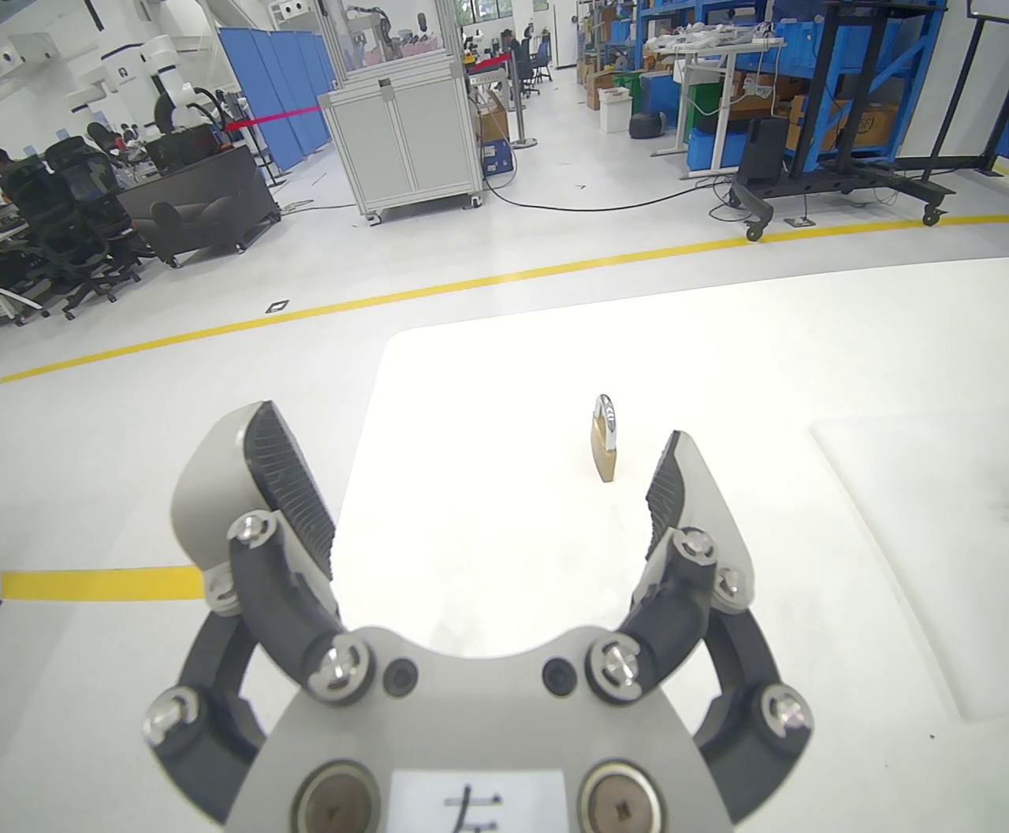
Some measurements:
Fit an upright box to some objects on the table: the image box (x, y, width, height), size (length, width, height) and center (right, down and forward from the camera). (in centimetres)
- brass padlock: [591, 394, 25, 88], [3.2, 1.2, 6.0], [7.0, 1.9, 27.1] cm

